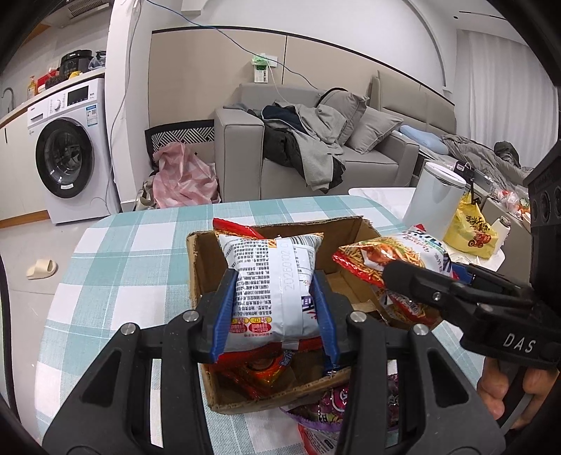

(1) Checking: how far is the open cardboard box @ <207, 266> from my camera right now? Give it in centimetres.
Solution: 22.8
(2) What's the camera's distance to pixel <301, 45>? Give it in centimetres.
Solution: 135.0
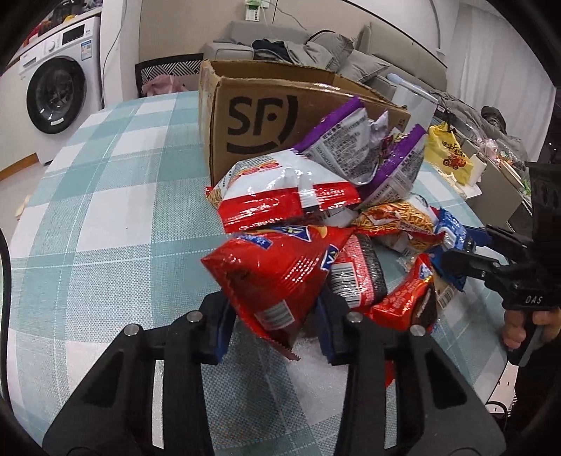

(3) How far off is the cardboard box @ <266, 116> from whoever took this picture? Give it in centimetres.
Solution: 16.1
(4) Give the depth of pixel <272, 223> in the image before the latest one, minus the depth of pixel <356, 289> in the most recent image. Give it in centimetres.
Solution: 30.5
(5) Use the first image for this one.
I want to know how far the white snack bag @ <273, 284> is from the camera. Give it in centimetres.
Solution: 11.4
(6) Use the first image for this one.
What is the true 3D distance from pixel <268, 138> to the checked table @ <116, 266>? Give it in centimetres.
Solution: 88.9
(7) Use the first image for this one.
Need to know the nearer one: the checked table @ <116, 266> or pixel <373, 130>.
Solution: checked table @ <116, 266>
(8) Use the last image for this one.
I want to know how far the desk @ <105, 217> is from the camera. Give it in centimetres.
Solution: 16.6
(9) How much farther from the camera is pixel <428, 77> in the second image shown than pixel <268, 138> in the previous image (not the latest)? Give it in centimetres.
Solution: 90.9
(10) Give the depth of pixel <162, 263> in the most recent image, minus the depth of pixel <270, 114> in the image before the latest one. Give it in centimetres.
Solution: -106.5
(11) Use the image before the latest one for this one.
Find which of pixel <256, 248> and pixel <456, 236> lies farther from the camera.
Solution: pixel <456, 236>
